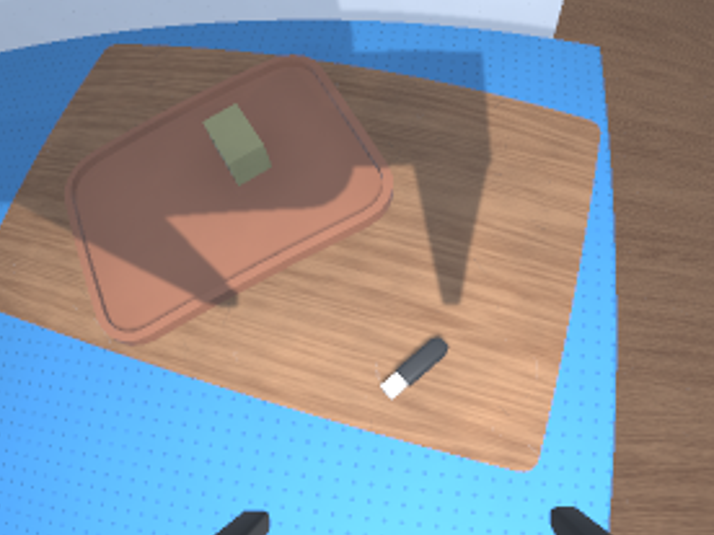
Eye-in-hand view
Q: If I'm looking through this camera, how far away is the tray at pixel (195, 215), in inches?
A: around 18.2 inches
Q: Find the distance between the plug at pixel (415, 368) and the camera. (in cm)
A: around 38.3 centimeters
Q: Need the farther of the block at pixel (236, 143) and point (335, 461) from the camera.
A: the block at pixel (236, 143)
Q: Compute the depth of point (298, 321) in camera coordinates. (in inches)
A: around 16.4 inches
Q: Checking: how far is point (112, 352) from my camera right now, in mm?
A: around 424 millimeters
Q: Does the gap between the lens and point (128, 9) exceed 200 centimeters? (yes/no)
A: no
